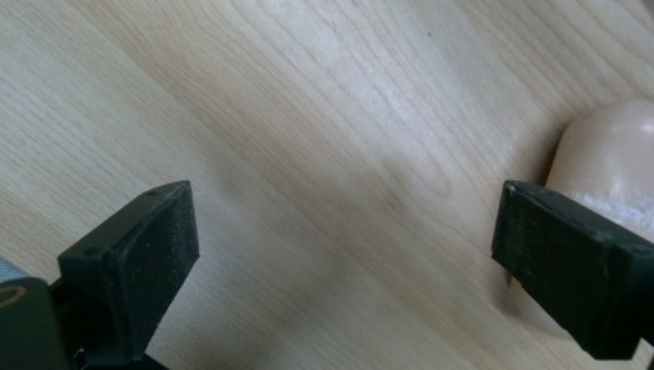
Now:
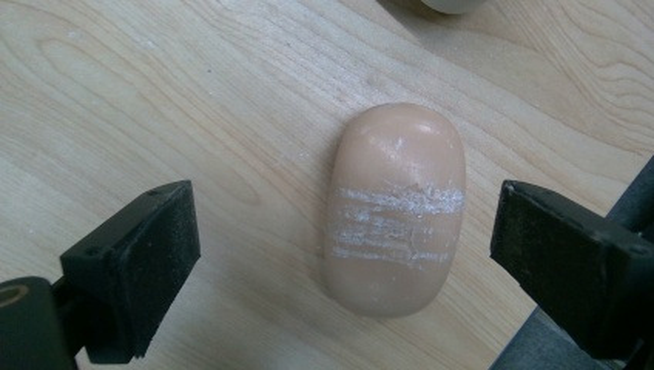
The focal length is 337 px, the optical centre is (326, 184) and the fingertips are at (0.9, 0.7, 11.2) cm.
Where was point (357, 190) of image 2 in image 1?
[597, 197]
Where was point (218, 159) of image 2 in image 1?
[416, 138]
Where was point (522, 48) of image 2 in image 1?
out of view
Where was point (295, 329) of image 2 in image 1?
[453, 337]
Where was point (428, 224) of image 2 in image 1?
out of view
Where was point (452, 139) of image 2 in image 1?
out of view
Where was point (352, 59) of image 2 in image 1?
[583, 43]
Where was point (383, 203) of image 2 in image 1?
[626, 215]
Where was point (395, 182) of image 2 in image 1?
[645, 194]
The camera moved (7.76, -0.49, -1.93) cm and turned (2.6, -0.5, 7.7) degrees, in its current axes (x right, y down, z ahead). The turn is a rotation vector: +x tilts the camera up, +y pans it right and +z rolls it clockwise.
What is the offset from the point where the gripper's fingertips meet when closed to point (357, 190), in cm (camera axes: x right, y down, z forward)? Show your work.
In image 1: (597, 197)
Lens distortion: small
Corrected for the turn = (597, 197) rotated by (-2.6, 0.5, -7.7) degrees = (602, 175)
Disparity in x = 602 − 357 = 245 px
Pixels from centre = 602 − 326 = 276 px
Depth = (focal length × move right − pixels from centre × move ahead) / disparity = (337 × 7.76 − 276 × (-1.93)) / 245 = (2615.12 − (-532.68)) / 245 = 3147.8 / 245 = 12.8 cm
Right of the camera = (x − centre x) × depth / focal length = (357 − 326) × 12.8 / 337 = 1.2 cm
Down from the camera = (y − centre y) × depth / focal length = (190 − 184) × 12.8 / 337 = 0.2 cm
Offset = (right, down, depth) − fingertips = (1.2, 0.2, 12.8) − (0.9, 0.7, 11.2) = (0.3, -0.5, 1.6) cm
Between the fingers? no
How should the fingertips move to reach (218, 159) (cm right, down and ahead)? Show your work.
In image 1: (416, 138)
Lens distortion: small
Corrected for the turn = (416, 138) rotated by (-2.6, 0.5, -7.7) degrees = (413, 142)
Disparity in x = 413 − 218 = 195 px
Pixels from centre = 413 − 326 = 87 px
Depth = (focal length × move right − pixels from centre × move ahead) / disparity = (337 × 7.76 − 87 × (-1.93)) / 195 = (2615.12 − (-167.91)) / 195 = 2783.03 / 195 = 14.3 cm
Right of the camera = (x − centre x) × depth / focal length = (218 − 326) × 14.3 / 337 = -4.6 cm
Down from the camera = (y − centre y) × depth / focal length = (159 − 184) × 14.3 / 337 = -1.1 cm
Offset = (right, down, depth) − fingertips = (-4.6, -1.1, 14.3) − (0.9, 0.7, 11.2) = (-5.5, -1.8, 3.1) cm
Between the fingers? no
